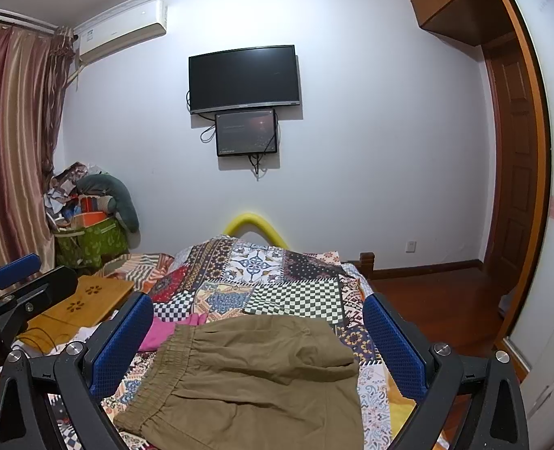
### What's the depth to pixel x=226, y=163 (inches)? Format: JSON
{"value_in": 65.0}

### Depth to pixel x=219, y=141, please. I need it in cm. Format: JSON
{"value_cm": 153.6}

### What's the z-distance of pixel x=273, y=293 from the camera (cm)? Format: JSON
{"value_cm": 74.9}

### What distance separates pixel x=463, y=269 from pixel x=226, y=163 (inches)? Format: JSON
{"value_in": 88.8}

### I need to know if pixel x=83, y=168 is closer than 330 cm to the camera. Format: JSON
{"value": true}

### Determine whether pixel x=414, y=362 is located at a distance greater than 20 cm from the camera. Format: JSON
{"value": false}

